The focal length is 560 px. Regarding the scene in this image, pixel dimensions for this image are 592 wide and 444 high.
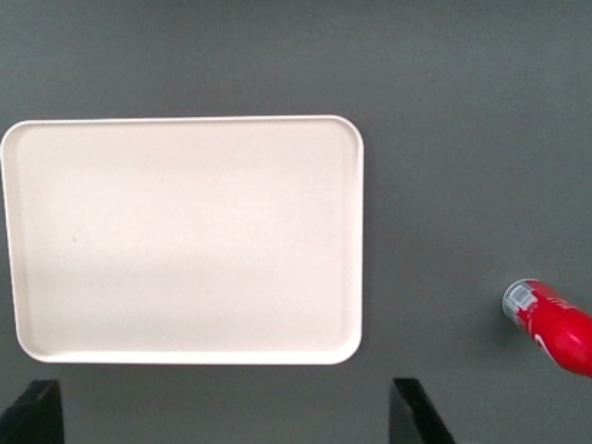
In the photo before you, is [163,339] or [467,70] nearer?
[467,70]

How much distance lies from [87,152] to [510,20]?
449 millimetres

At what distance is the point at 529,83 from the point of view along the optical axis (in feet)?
1.87

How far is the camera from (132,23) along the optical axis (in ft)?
1.78

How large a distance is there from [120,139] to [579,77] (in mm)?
471

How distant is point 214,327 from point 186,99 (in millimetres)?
246

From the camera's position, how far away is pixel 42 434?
12.9cm

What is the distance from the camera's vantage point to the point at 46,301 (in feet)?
1.96

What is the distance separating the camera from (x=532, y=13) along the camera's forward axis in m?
0.56

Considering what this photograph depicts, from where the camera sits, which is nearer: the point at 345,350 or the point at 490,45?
the point at 490,45

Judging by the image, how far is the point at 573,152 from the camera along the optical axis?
1.921 ft

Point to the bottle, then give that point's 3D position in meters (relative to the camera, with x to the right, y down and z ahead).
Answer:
(573,340), at (0.231, 0.098, 0.485)

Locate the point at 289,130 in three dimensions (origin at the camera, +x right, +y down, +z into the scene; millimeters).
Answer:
(-7, -94, 569)

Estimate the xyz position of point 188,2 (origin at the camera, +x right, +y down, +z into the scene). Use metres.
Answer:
(-0.108, -0.221, 0.542)

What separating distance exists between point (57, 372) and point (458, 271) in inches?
17.90

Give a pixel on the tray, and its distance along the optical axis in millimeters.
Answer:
(184,242), 588 millimeters

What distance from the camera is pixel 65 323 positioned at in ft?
1.97

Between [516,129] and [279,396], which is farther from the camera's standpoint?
[279,396]

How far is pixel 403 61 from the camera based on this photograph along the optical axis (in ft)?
1.84
